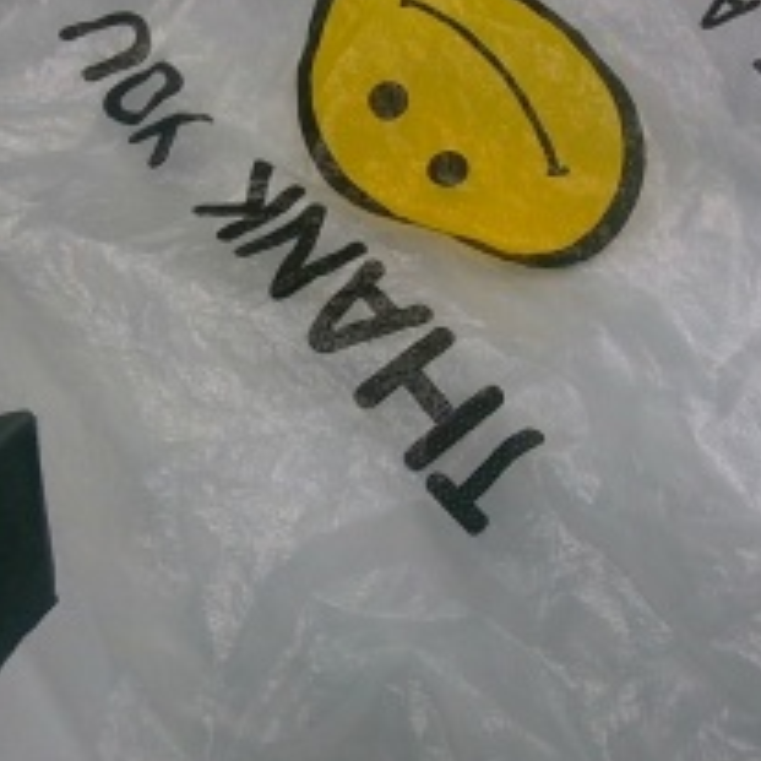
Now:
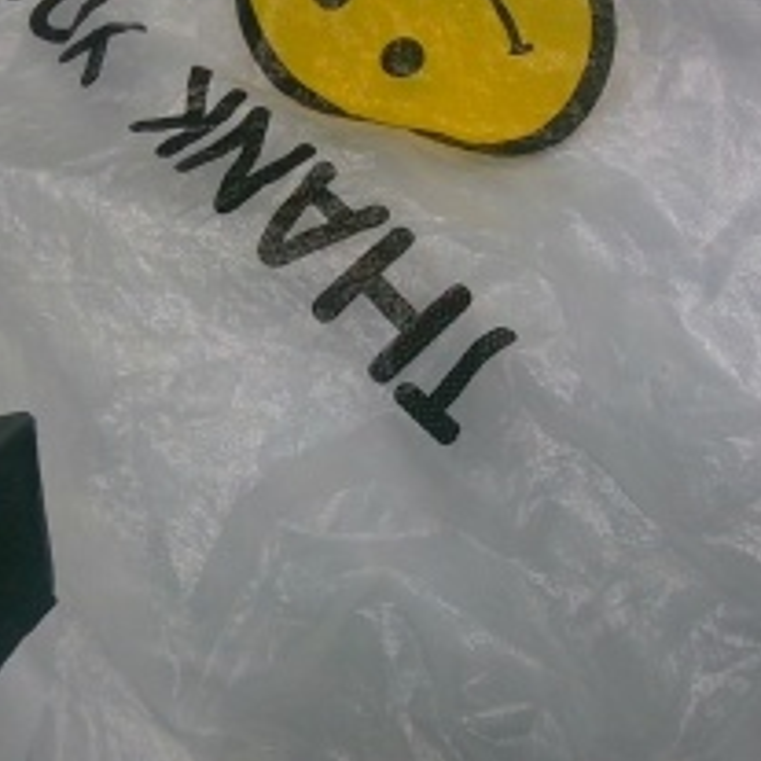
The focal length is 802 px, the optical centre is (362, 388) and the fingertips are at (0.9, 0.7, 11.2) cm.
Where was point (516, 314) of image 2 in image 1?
[544, 417]
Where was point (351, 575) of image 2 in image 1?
[380, 651]
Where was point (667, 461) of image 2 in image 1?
[679, 567]
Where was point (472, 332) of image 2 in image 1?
[502, 431]
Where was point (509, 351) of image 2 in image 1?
[537, 451]
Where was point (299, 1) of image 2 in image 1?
[357, 109]
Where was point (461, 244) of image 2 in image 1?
[497, 348]
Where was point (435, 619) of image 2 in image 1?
[459, 700]
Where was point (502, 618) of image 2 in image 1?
[522, 705]
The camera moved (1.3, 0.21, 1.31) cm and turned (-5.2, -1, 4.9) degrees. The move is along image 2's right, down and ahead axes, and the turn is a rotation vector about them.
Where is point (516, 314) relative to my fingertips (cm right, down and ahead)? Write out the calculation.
In image 1: (544, 417)
Lens distortion: small
Corrected for the turn = (544, 417) rotated by (5.2, 1, -4.9) degrees = (558, 328)
Shift in x = 558 - 516 = 42 px
Pixels from centre = 558 - 362 = 196 px
Depth = (focal length * move right - pixels from centre * move ahead) / shift = (802 * 1.3 - 196 * 1.31) / 42 = (1042.6 - 256.76) / 42 = 785.84 / 42 = 18.7 cm
Right of the camera = (x - centre x) * depth / focal length = (516 - 362) * 18.7 / 802 = 3.6 cm
Down from the camera = (y - centre y) * depth / focal length = (314 - 388) * 18.7 / 802 = -1.7 cm
From the fingertips = (right, down, depth) - fingertips = (3.6, -1.7, 18.7) - (0.9, 0.7, 11.2) = (2.7, -2.4, 7.5) cm
Is that point where the fingertips would close? no
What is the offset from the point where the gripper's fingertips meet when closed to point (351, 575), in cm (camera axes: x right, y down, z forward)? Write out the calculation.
In image 1: (380, 651)
Lens distortion: small
Corrected for the turn = (380, 651) rotated by (5.2, 1, -4.9) degrees = (412, 570)
Shift in x = 412 - 351 = 61 px
Pixels from centre = 412 - 362 = 50 px
Depth = (focal length * move right - pixels from centre * move ahead) / shift = (802 * 1.3 - 50 * 1.31) / 61 = (1042.6 - 65.5) / 61 = 977.1 / 61 = 16.0 cm
Right of the camera = (x - centre x) * depth / focal length = (351 - 362) * 16.0 / 802 = -0.2 cm
Down from the camera = (y - centre y) * depth / focal length = (575 - 388) * 16.0 / 802 = 3.7 cm
From the fingertips = (right, down, depth) - fingertips = (-0.2, 3.7, 16.0) - (0.9, 0.7, 11.2) = (-1.1, 3.0, 4.8) cm
Is that point where the fingertips would close? no
